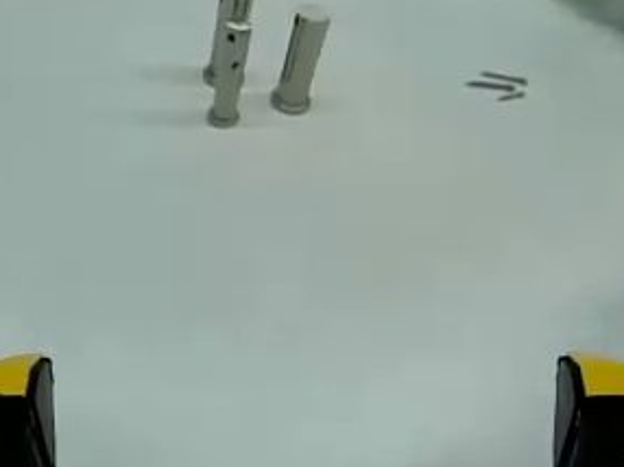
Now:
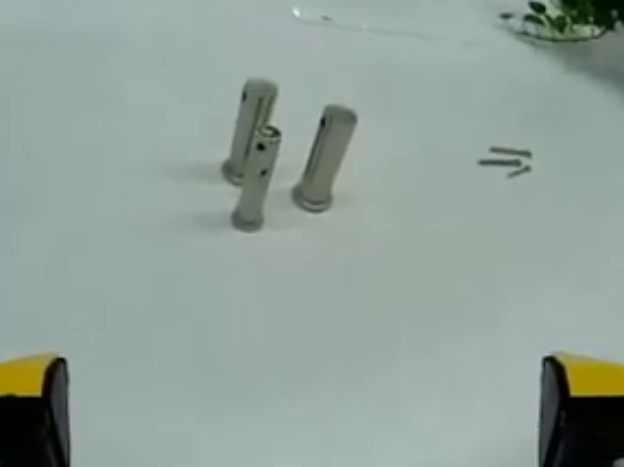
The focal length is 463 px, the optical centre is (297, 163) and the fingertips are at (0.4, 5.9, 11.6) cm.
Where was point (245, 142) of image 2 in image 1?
[221, 40]
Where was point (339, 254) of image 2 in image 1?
[312, 153]
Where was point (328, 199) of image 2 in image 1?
[306, 103]
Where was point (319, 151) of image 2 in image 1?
[295, 53]
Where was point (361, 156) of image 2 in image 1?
[339, 64]
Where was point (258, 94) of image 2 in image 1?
out of view
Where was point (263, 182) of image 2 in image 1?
[235, 77]
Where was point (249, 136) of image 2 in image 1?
[223, 31]
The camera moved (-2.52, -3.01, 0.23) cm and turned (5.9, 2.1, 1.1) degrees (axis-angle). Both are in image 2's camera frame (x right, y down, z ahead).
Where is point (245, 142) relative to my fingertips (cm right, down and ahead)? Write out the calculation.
Match in image 1: (221, 40)
Lens distortion: too large to triangulate
Depth by eye: about 26.9 cm
Right of the camera = (x - centre x) * depth / focal length = (245 - 297) * 26.9 / 463 = -3.0 cm
Down from the camera = (y - centre y) * depth / focal length = (142 - 163) * 26.9 / 463 = -1.2 cm
From the fingertips = (right, down, depth) - fingertips = (-3.0, -1.2, 26.9) - (0.4, 5.9, 11.6) = (-3.4, -7.1, 15.3) cm
Would closing now pinch that exact spot? no
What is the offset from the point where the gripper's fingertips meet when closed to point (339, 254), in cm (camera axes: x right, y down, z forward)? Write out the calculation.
Match in image 1: (312, 153)
Lens distortion: small
With the camera's turn undone = (312, 153) rotated by (-5.9, -2.1, -1.1) degrees = (295, 201)
Parallax in y = 201 - 254 = -53 px
Pixels from centre = 201 - 163 = 38 px
Depth = (focal length * move down - pixels from centre * move ahead) / parallax = (463 * (-3.01) - 38 * 0.23) / (-53) = (-1393.63 - 8.74) / (-53) = -1402.37 / (-53) = 26.5 cm
Right of the camera = (x - centre x) * depth / focal length = (339 - 297) * 26.5 / 463 = 2.4 cm
Down from the camera = (y - centre y) * depth / focal length = (254 - 163) * 26.5 / 463 = 5.2 cm
From the fingertips = (right, down, depth) - fingertips = (2.4, 5.2, 26.5) - (0.4, 5.9, 11.6) = (2.0, -0.7, 14.9) cm
Would closing now pinch that exact spot? no
